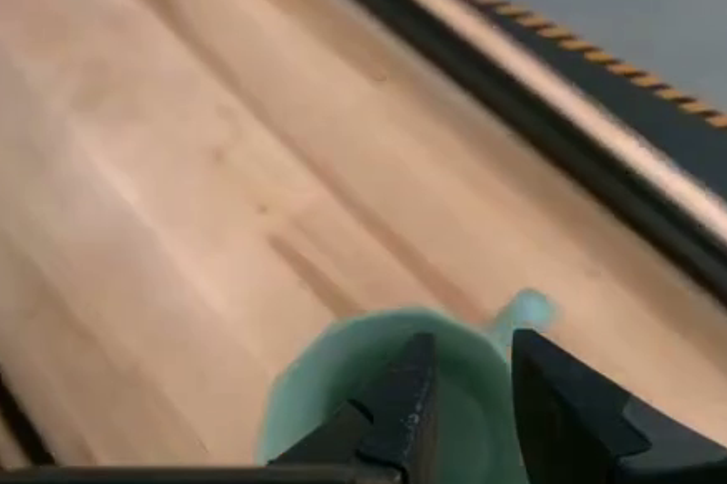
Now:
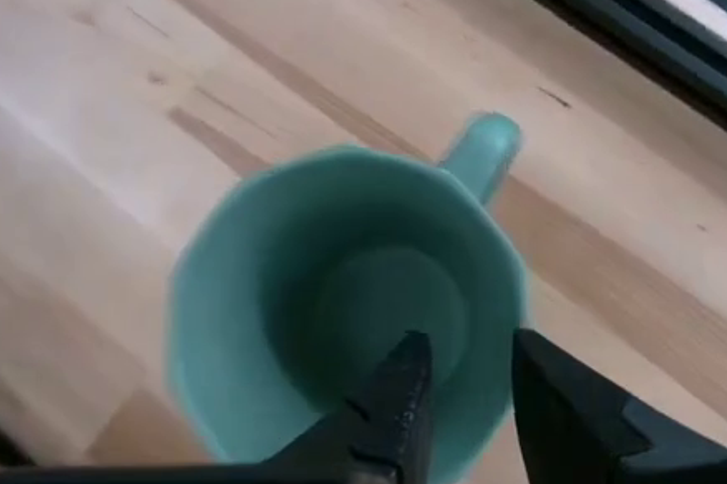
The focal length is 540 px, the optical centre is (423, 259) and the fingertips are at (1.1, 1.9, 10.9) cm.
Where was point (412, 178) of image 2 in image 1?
[462, 337]
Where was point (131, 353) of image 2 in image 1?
[200, 438]
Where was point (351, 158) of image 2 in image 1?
[420, 316]
